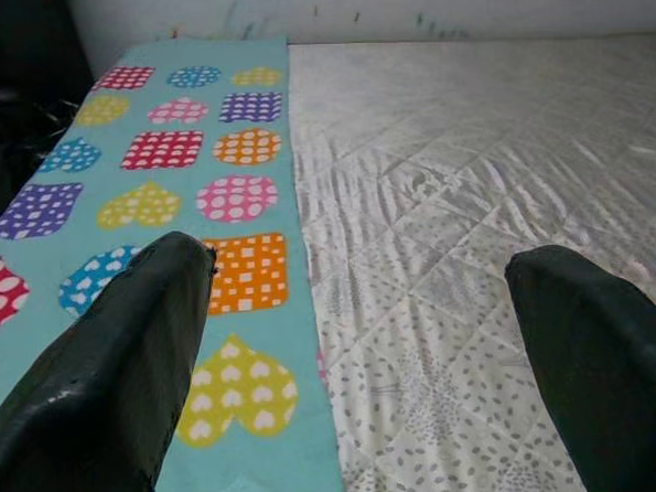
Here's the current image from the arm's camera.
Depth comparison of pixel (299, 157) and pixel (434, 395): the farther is pixel (299, 157).
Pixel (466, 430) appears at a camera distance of 0.45 m.
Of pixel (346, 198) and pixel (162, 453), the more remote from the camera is pixel (346, 198).
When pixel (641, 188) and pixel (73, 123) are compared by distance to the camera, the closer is pixel (641, 188).
